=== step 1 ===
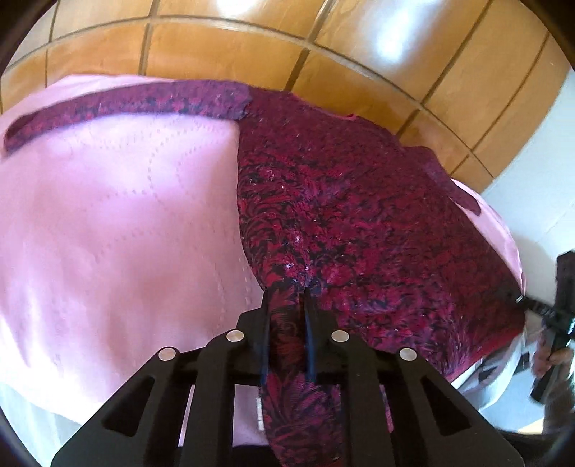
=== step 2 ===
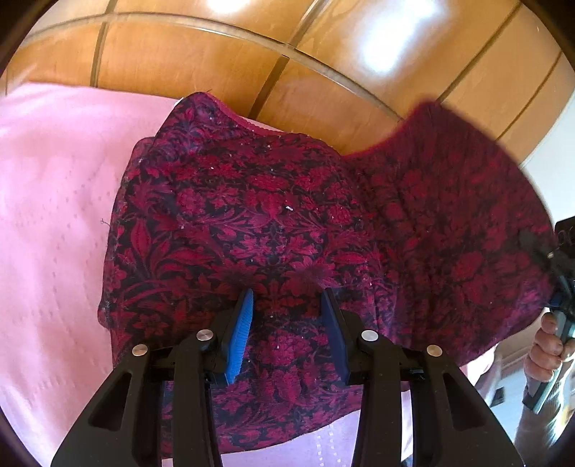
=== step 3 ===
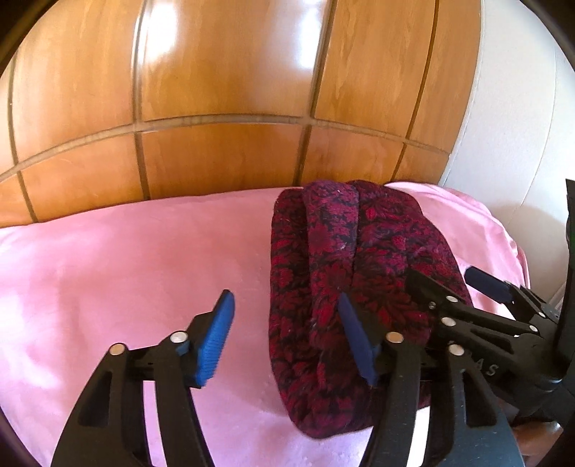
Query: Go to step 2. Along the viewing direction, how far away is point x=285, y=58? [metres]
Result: 0.328 m.
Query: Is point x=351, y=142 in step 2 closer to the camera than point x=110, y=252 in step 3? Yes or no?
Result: No.
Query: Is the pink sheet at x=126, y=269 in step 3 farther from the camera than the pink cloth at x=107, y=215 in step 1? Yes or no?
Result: Yes.
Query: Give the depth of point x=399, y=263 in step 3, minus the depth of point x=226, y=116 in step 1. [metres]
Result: -0.101 m.
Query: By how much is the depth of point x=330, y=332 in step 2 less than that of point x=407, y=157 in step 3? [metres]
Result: 0.631 m.
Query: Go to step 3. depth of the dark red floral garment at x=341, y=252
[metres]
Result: 0.173 m.
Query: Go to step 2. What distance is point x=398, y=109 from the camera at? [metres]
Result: 0.450 m.
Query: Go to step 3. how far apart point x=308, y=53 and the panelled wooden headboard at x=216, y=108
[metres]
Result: 0.253 m.
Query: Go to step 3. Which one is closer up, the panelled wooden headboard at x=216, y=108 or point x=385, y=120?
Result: The panelled wooden headboard at x=216, y=108.
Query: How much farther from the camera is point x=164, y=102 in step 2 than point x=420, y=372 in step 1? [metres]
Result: 0.228 m.
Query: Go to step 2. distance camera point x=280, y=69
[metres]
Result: 0.348 m.
